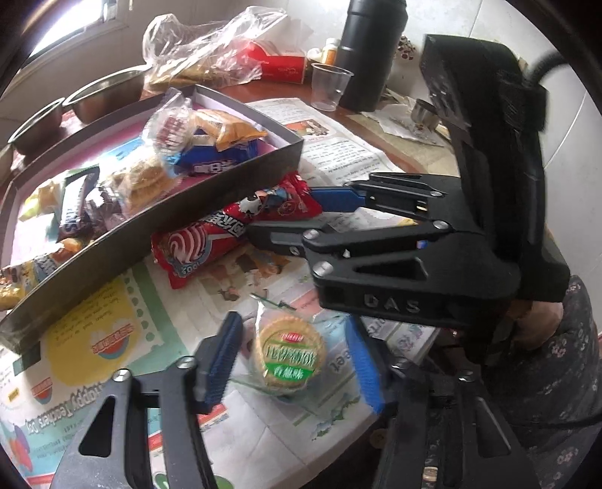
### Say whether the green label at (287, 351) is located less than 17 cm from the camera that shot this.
Yes.

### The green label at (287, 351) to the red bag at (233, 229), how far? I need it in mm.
81 mm.

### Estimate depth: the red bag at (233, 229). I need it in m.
0.14 m.

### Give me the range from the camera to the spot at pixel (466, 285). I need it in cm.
6 cm.

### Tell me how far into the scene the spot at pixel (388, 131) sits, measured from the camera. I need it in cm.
32 cm.

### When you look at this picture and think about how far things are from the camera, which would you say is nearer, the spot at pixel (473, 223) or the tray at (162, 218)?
The spot at pixel (473, 223).

